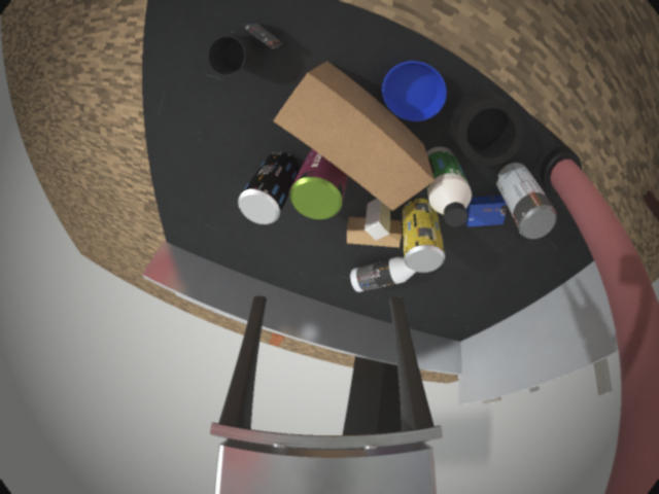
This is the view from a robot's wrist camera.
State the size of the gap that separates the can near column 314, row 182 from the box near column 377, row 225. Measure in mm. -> 72
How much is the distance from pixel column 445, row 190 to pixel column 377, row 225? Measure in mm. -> 138
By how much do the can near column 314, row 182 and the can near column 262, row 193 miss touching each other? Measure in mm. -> 15
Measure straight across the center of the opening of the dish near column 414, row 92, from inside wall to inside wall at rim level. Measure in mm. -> 82
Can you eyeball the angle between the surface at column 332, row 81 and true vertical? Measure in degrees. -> 0
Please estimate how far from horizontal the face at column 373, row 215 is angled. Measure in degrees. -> 90
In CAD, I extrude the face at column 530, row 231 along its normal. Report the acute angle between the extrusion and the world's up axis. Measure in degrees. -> 1
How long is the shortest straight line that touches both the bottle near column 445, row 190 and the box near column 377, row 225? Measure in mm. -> 93
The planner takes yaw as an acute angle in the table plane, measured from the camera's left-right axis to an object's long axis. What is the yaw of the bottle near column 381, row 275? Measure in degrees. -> 35
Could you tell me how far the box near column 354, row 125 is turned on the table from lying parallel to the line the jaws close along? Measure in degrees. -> 37
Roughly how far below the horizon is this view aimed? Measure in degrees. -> 40
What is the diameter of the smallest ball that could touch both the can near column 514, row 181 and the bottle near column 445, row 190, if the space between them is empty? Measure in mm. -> 80
